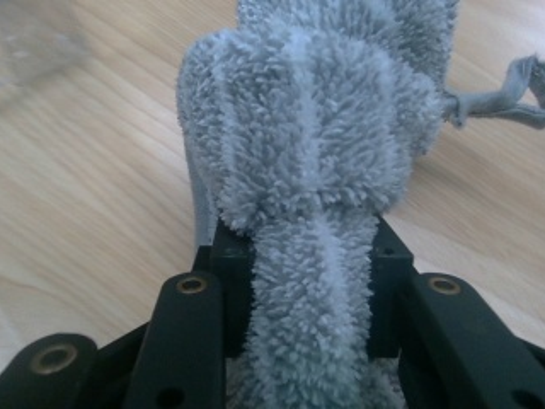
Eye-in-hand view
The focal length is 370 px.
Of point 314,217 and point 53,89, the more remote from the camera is point 53,89.
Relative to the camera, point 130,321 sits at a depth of 149 mm.
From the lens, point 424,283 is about 73 mm away.
